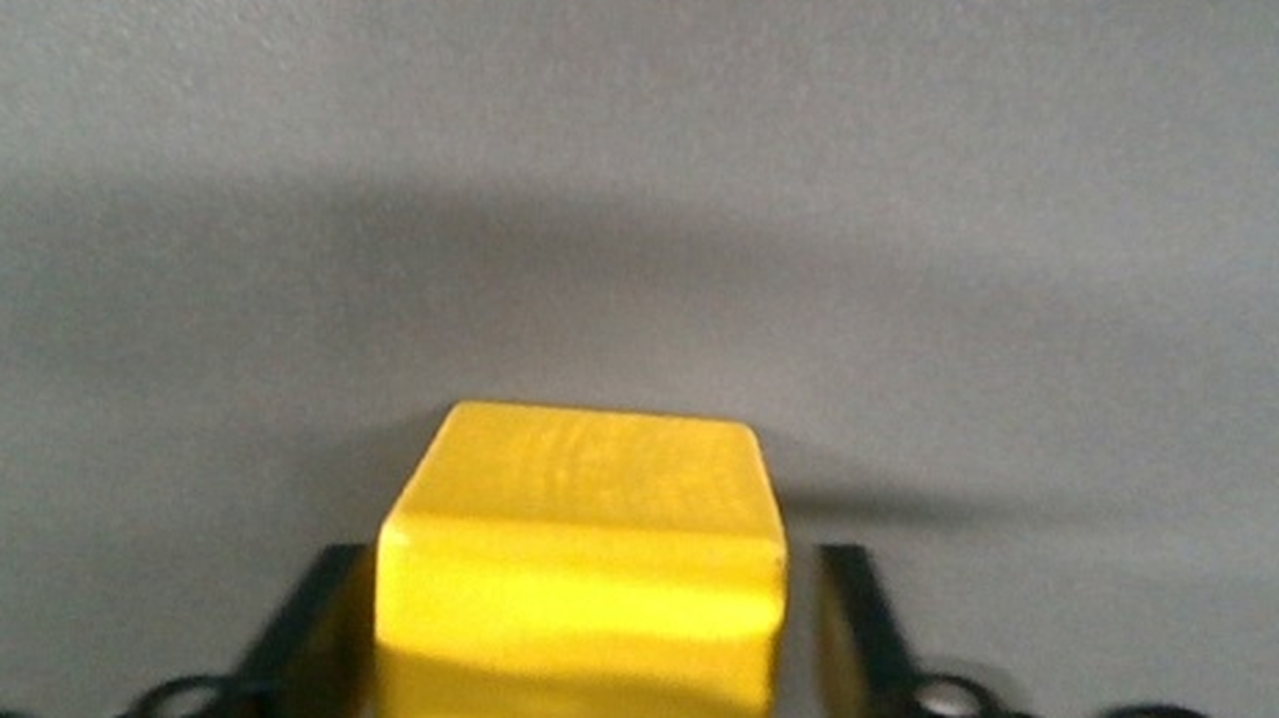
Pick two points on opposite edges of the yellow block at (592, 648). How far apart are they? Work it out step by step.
Physical size: about 4.7 cm
Opposite edges: (375, 643), (773, 653)
Size in the image = sqrt((773 - 375)^2 + (653 - 643)^2) = 398 px
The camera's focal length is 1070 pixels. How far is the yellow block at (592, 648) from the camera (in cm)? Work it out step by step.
Depth = focal length * physical size / size in the image = 1070 * 4.7 / 398 = 12.6 cm
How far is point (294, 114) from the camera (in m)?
0.167
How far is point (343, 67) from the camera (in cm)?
16.6
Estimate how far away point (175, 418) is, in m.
0.174
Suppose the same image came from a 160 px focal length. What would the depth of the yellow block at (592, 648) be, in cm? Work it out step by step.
Depth = focal length * physical size / size in the image = 160 * 4.7 / 398 = 1.9 cm
